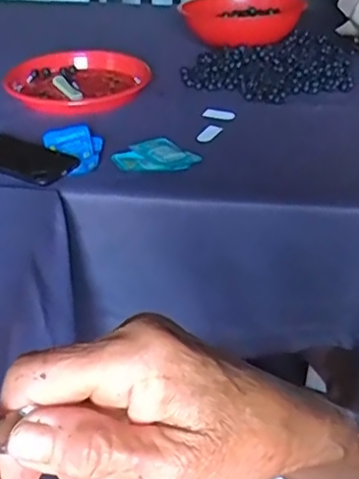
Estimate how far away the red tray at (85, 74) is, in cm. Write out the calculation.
Edge pixels: (2, 82), (149, 82)
Real size ≈ 25.2 cm
Apparent size = 149 - 2 = 147 px
Focal length ≈ 580 px
Depth = focal length · real size / apparent size = 580 · 25.2 / 147 = 99.4 cm
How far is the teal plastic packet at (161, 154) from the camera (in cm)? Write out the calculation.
Edge pixels: (111, 157), (201, 157)
Real size ≈ 12.5 cm
Apparent size = 201 - 111 = 90 px
Depth = focal length · real size / apparent size = 580 · 12.5 / 90 = 80.6 cm
